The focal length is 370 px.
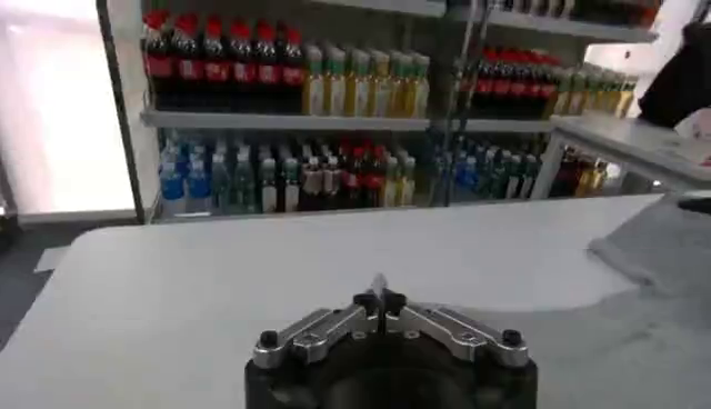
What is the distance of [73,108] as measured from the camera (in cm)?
147.0

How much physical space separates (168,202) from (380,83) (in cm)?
75.9

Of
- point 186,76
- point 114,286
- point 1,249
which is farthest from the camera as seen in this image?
point 1,249

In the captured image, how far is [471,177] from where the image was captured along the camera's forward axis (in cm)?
141.8

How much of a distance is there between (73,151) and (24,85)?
281 millimetres

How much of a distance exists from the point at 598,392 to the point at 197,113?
3.471ft

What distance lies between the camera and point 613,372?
27.9 centimetres

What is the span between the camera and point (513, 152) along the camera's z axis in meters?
1.55

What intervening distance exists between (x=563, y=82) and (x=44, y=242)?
224.2 centimetres

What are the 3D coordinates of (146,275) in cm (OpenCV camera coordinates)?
(-18.8, 5.9, 32.5)

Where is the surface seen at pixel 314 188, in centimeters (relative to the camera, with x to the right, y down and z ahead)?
(-14.1, -7.1, 124.3)

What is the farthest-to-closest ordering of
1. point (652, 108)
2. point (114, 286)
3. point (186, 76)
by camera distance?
point (652, 108), point (186, 76), point (114, 286)

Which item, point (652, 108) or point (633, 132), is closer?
point (633, 132)

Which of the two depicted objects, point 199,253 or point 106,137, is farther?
point 106,137

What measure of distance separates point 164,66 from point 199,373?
0.97 m

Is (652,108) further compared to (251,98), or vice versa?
(652,108)

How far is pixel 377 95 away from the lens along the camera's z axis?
1186 millimetres

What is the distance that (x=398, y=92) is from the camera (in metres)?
1.21

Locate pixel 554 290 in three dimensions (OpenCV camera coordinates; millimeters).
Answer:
(199, 81, 365)

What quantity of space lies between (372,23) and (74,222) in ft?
5.23

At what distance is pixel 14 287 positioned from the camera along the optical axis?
4.403ft

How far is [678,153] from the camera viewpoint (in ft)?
3.13

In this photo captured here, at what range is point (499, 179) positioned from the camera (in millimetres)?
1479
